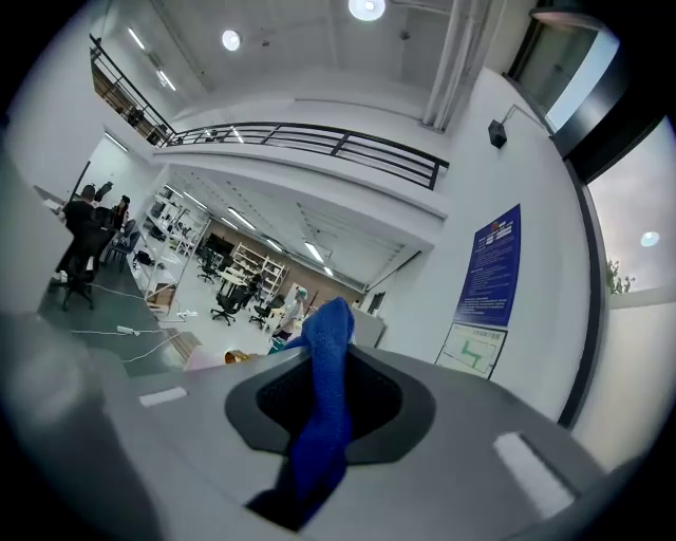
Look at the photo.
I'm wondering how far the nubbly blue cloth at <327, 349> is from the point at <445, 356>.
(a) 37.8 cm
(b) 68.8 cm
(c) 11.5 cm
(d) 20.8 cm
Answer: b
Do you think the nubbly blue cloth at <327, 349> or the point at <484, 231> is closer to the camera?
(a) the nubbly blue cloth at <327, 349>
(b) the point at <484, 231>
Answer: a
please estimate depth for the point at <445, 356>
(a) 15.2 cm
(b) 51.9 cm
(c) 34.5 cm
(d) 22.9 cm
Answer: b
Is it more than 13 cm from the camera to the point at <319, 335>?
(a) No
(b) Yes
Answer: a
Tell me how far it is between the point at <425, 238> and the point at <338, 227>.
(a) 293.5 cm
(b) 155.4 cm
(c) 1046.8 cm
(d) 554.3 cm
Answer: b
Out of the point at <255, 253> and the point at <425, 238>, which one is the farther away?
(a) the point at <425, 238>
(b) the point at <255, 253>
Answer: b
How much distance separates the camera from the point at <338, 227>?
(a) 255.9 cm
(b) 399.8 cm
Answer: a
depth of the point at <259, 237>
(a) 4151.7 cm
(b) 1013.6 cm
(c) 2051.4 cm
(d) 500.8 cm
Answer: d
